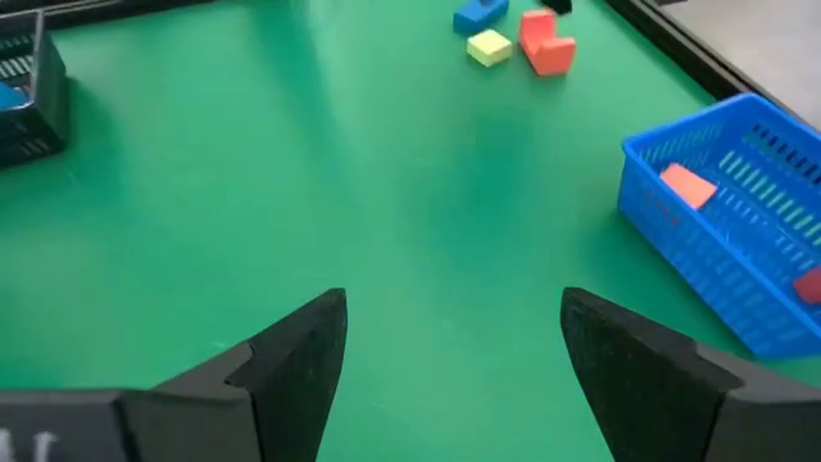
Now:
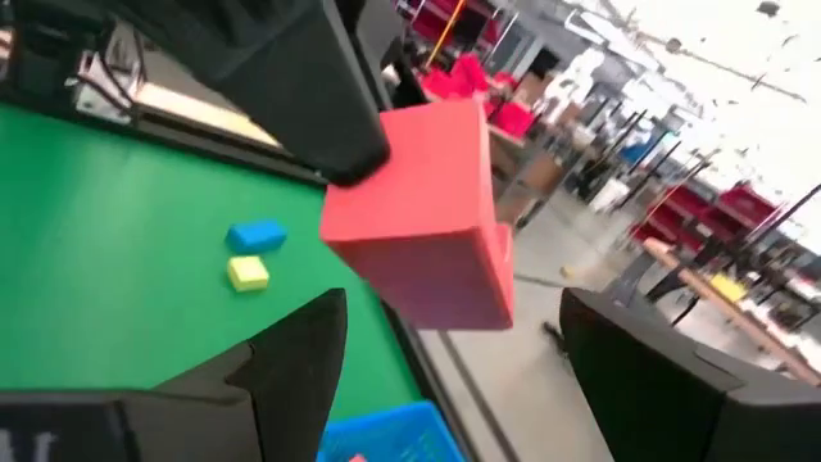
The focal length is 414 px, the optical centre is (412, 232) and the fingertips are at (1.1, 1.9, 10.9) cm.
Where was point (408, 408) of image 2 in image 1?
[725, 104]
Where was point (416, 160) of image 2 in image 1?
out of view
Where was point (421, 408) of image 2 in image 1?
[740, 101]
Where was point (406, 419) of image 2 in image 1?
[725, 116]
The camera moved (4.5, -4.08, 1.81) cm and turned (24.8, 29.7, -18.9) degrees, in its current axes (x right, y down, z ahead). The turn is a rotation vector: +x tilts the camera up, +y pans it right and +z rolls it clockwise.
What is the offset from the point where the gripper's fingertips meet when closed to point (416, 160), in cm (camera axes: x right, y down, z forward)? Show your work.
Match in image 1: out of view, so can't triangulate
Depth ≈ 8.1 cm
Right of the camera = (x - centre x) × depth / focal length = (416 - 412) × 8.1 / 414 = 0.1 cm
Down from the camera = (y - centre y) × depth / focal length = (160 - 232) × 8.1 / 414 = -1.4 cm
Offset = (right, down, depth) - fingertips = (0.1, -1.4, 8.1) - (1.1, 1.9, 10.9) = (-1.0, -3.3, -2.8) cm
Between the fingers? no
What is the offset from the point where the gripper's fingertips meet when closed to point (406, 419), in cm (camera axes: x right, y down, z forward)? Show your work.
Match in image 1: (725, 116)
Lens distortion: small
Corrected for the turn = (725, 116) rotated by (-24.8, -29.7, 18.9) degrees = (458, 360)
Parallax in y = 360 - 419 = -59 px
Pixels from centre = 360 - 232 = 128 px
Depth = (focal length × move down - pixels from centre × move ahead) / parallax = (414 × (-4.08) - 128 × 1.81) / (-59) = (-1689.12 - 231.68) / (-59) = -1920.8 / (-59) = 32.6 cm
Right of the camera = (x - centre x) × depth / focal length = (406 - 412) × 32.6 / 414 = -0.5 cm
Down from the camera = (y - centre y) × depth / focal length = (419 - 232) × 32.6 / 414 = 14.7 cm
Offset = (right, down, depth) - fingertips = (-0.5, 14.7, 32.6) - (1.1, 1.9, 10.9) = (-1.6, 12.8, 21.7) cm
Between the fingers? no
